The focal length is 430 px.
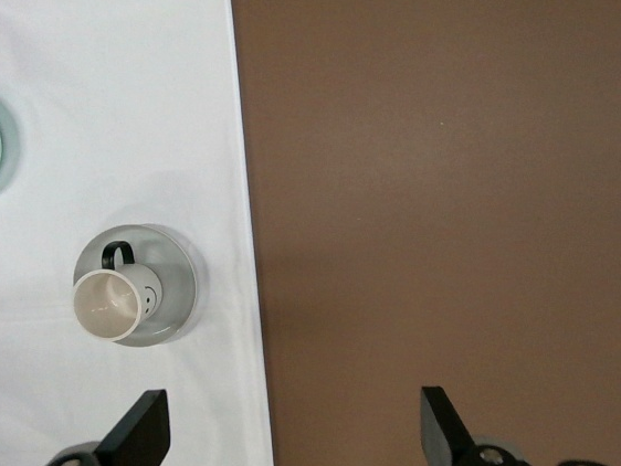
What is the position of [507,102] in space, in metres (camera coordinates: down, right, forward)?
(-0.184, 0.277, 0.592)

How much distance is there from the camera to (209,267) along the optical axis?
0.639 metres

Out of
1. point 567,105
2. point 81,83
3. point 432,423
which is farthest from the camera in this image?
point 81,83

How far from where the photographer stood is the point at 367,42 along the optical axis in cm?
59.8

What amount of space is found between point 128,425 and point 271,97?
549 millimetres

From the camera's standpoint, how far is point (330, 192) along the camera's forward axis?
0.619 m

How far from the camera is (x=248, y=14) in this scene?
0.606 m

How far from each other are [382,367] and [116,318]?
39.6 cm

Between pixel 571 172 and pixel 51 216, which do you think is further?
pixel 51 216

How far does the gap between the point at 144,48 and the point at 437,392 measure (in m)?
0.640

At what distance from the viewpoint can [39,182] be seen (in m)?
0.645

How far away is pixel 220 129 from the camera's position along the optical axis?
62.1 cm

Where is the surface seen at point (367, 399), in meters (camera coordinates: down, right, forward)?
(0.253, 0.086, 0.641)

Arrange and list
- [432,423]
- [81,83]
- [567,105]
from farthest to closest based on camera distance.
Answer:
[81,83]
[567,105]
[432,423]

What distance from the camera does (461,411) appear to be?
633mm

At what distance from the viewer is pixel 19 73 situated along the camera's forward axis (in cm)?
63.3

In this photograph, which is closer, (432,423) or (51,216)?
(432,423)

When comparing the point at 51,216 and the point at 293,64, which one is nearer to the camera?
the point at 293,64

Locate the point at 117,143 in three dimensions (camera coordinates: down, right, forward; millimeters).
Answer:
(-131, -281, 632)

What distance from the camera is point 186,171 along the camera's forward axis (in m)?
0.629

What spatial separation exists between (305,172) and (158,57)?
266 mm

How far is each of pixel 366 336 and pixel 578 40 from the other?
51.2 centimetres

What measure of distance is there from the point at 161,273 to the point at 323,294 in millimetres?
241
